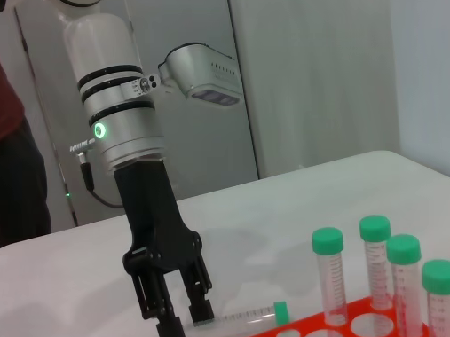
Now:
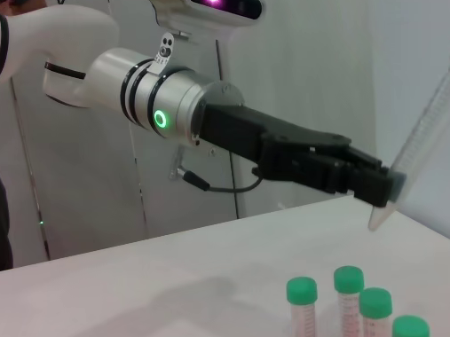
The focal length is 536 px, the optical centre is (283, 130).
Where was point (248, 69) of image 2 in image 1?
[259, 29]
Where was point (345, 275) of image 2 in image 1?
[371, 224]
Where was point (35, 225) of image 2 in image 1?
[62, 197]
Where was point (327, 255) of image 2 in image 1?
[351, 208]
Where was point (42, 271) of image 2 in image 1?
[70, 239]
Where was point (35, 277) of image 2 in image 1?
[65, 244]
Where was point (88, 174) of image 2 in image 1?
hidden
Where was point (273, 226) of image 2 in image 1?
[295, 183]
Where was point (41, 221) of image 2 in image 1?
[67, 193]
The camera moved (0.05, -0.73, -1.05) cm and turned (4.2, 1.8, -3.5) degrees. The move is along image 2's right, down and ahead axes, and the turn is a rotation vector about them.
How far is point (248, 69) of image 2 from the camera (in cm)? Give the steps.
Match in image 1: (259, 29)
Lens distortion: small
Without the rotation = (259, 29) rotated by (-4.2, -1.8, 3.5) degrees = (247, 67)
Shift in y = 67 - 69 = -2 px, too small to triangulate
Depth ~ 189.3 cm
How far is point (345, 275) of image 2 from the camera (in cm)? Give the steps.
Match in image 1: (371, 224)
Lens distortion: small
Without the rotation = (371, 224) rotated by (-4.2, -1.8, 3.5) degrees = (348, 269)
Shift in y = 269 - 275 = -6 px, too small to triangulate
Depth ~ 38.2 cm
